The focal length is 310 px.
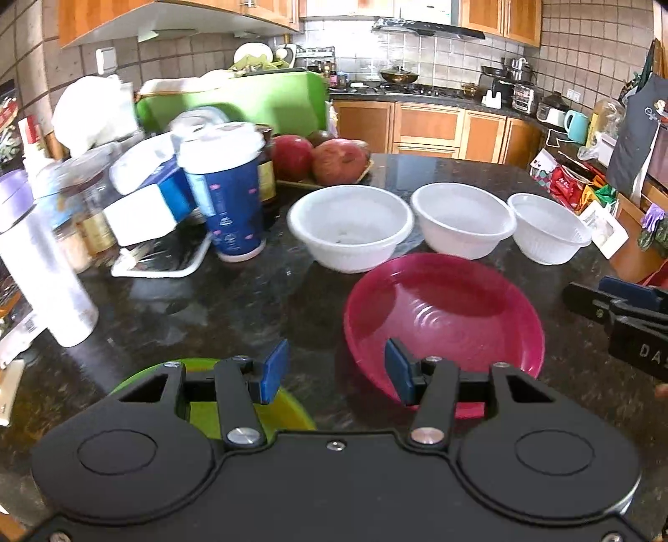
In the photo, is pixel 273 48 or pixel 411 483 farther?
pixel 273 48

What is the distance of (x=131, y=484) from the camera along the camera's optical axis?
0.125ft

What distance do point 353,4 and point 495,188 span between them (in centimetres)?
243.0

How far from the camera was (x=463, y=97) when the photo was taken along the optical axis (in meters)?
2.342

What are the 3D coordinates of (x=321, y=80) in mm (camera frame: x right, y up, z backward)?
(-30, 359, -503)

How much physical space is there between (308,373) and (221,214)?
7.24 inches

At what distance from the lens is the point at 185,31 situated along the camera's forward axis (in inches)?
34.86

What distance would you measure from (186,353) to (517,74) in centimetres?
326.4

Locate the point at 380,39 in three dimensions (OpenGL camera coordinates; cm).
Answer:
(39.8, 215.3, -228.1)

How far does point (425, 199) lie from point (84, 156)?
0.439m

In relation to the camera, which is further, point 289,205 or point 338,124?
point 338,124

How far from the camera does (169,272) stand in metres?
0.314

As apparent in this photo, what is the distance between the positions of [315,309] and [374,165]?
37.4 cm

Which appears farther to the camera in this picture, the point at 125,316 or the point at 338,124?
the point at 338,124

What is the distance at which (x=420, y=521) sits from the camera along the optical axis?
37 mm

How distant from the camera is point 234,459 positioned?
0.170ft

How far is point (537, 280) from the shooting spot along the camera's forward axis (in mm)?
330

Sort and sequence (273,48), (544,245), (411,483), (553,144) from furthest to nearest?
(273,48), (553,144), (544,245), (411,483)

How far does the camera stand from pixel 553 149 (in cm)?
176.9

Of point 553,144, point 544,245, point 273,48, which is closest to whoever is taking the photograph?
point 544,245

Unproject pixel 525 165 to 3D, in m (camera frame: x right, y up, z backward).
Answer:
(1.767, 1.002, -2.426)

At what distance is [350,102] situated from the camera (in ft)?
7.244

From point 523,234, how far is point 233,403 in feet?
1.224
